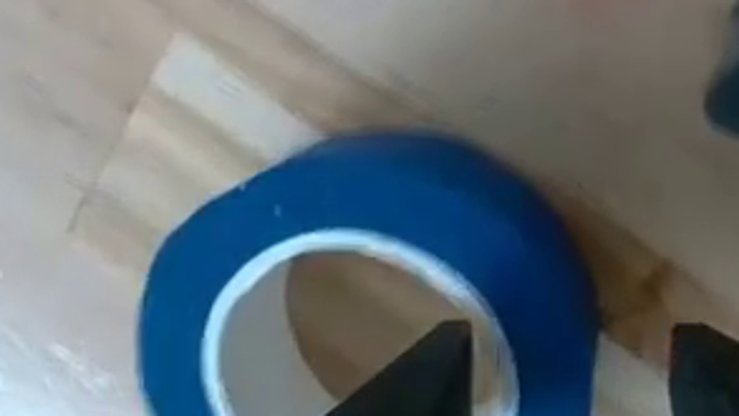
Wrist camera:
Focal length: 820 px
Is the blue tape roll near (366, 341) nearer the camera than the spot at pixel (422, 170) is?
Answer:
no
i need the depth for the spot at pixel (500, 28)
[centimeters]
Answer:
10.8
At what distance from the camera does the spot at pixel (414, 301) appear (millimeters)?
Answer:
121
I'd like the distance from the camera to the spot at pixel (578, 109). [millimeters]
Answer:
107
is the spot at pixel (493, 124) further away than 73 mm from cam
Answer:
yes
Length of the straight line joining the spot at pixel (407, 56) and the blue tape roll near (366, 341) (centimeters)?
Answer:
4.3
